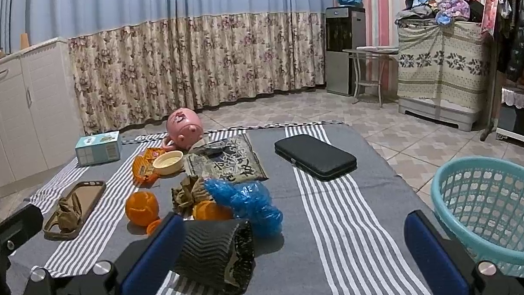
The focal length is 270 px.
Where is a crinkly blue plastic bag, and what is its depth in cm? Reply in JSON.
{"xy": [248, 196], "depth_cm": 27.4}
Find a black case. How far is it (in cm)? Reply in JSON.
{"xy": [315, 156], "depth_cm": 45.7}
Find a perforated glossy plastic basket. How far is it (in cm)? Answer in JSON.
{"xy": [503, 209], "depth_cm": 36.3}
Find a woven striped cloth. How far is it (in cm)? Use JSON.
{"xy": [335, 282], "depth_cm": 22.4}
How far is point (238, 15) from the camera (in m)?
2.517
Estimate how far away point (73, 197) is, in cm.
29.1
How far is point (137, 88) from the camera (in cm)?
211.4
